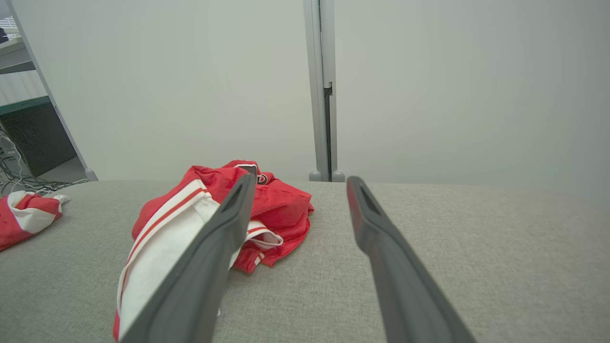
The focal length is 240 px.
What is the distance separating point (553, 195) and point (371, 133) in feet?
1.244

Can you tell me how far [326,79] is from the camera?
59.8cm

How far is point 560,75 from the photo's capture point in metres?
0.476

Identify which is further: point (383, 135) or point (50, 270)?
point (383, 135)

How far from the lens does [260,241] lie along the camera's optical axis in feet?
0.796

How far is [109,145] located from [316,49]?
0.831m

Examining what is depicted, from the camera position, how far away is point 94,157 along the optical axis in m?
0.905

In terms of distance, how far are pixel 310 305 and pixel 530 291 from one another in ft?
0.654

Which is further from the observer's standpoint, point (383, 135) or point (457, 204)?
point (383, 135)

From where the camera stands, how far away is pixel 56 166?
66.34 inches

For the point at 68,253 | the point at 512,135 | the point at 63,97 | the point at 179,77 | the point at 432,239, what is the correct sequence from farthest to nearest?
the point at 63,97, the point at 179,77, the point at 512,135, the point at 68,253, the point at 432,239

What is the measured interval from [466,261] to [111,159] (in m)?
1.127

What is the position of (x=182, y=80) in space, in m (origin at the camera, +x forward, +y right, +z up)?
(0.677, -0.352, 0.261)

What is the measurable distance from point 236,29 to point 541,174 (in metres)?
0.865

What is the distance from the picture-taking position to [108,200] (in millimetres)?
426

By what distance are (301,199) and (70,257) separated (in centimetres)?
30.9

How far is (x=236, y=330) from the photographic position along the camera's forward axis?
19.2 centimetres

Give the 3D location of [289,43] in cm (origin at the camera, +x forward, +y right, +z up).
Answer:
(57.5, -3.5, 31.3)

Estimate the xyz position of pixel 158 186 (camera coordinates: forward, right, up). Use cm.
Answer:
(47.1, -29.4, -3.5)

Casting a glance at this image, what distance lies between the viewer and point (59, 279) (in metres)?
0.254

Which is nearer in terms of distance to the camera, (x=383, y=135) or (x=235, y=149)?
(x=383, y=135)

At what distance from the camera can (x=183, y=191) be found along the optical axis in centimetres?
19.3

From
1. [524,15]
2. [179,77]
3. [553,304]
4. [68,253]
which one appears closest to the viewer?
[553,304]
